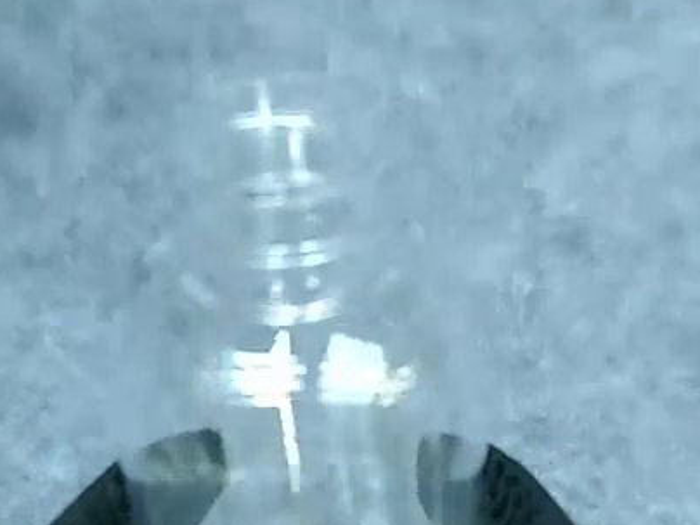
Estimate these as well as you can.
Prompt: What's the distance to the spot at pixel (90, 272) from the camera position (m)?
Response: ~0.164 meters

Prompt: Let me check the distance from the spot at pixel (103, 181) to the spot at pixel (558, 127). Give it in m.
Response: ~0.092 meters

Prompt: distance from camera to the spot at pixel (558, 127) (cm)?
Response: ~15.8 centimeters

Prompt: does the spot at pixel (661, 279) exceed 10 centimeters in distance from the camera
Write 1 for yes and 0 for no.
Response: 1

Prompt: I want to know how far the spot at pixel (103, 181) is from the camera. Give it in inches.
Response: ~6.2 inches

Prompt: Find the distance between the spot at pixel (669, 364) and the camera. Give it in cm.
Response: ~17.4 centimeters

